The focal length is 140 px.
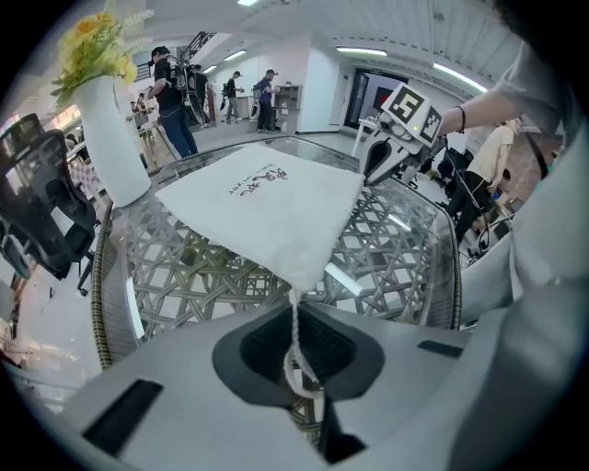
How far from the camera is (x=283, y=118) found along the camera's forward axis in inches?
118.45

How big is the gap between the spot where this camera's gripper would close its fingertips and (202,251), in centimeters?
12.3

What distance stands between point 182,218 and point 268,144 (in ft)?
1.204

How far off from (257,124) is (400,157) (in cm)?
455.6

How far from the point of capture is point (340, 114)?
12.845 feet

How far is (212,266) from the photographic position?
0.134m

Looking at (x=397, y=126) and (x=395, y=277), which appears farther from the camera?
(x=397, y=126)

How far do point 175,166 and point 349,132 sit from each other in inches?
240.43

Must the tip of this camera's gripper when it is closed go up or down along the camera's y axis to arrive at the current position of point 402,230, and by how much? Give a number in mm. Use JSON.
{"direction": "up", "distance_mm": 60}

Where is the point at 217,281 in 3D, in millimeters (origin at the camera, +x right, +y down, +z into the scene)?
(-75, 47, 125)

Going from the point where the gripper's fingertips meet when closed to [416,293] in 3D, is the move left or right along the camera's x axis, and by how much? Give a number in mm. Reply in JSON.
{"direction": "right", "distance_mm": 141}

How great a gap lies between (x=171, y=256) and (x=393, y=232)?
0.318m

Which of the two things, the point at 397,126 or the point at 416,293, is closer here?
the point at 416,293

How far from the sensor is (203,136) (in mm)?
2548

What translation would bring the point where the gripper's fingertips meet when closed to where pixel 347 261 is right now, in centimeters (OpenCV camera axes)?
(5.6, -2.1, 4.5)

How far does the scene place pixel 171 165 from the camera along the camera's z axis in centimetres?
26.8

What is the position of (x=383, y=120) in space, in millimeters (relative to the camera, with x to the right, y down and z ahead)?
(156, -197, 174)

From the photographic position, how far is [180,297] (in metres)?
0.107

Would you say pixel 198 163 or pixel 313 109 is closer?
pixel 198 163

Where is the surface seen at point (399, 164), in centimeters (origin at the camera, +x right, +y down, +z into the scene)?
(19.2, -12.7, 19.7)

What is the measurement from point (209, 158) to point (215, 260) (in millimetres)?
311

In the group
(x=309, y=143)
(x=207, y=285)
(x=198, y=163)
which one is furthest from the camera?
(x=309, y=143)

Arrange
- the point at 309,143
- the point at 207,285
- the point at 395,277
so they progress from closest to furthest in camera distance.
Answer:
the point at 207,285 < the point at 395,277 < the point at 309,143

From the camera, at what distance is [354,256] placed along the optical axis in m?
0.161

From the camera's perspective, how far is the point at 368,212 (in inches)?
8.94

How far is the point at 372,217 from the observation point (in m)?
0.218

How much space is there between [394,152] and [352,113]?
6.330 metres
